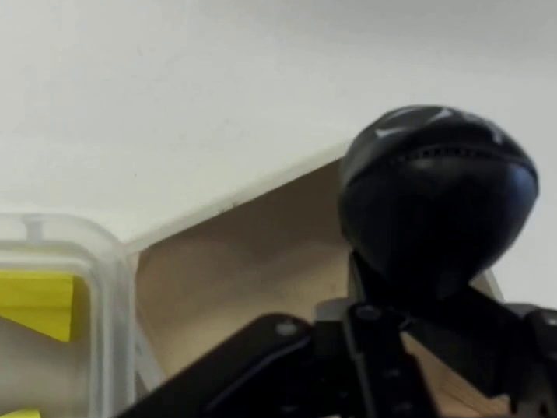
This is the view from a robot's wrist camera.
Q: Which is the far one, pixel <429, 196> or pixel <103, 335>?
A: pixel <103, 335>
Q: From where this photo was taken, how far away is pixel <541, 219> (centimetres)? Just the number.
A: 28.0
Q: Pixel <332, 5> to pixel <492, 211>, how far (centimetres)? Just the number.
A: 16.5
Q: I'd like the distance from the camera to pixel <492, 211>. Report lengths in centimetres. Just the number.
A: 13.2
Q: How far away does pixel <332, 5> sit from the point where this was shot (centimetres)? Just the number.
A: 26.5
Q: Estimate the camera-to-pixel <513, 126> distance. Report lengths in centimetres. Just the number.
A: 27.9
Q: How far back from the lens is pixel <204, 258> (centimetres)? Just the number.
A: 25.4
